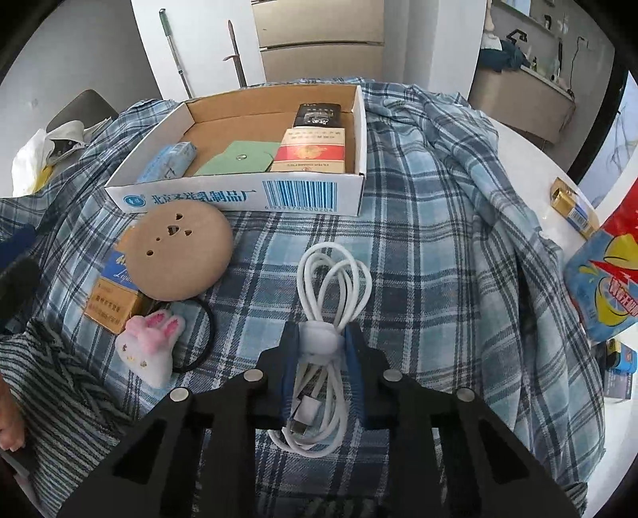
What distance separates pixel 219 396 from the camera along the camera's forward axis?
0.222 ft

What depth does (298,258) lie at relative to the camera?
159 millimetres

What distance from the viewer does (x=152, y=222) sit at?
0.481 ft

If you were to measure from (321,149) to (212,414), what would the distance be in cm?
18.8

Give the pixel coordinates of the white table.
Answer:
(530, 159)

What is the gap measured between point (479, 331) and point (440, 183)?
0.13 metres

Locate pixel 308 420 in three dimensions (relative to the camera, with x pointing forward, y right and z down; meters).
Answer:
(0.110, -0.005, 0.081)

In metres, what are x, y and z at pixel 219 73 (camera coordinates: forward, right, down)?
(1.138, -0.649, -1.259)

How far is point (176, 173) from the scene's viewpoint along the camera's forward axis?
20.3 cm

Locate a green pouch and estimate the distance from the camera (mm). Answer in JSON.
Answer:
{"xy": [239, 159], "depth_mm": 210}

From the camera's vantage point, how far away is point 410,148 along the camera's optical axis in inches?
8.27

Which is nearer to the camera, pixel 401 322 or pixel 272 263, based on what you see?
pixel 401 322

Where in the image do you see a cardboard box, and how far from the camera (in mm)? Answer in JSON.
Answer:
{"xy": [247, 195], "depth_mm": 164}

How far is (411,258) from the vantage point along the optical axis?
0.16m

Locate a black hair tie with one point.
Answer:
(205,339)

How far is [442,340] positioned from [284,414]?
0.10 metres

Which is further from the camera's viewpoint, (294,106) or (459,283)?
(294,106)

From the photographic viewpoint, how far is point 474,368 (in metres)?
0.11

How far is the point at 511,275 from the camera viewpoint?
0.12 meters

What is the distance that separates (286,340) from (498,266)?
13.8 centimetres

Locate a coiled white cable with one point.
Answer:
[321, 340]

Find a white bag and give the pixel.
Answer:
(44, 154)

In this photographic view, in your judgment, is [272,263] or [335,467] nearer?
[335,467]
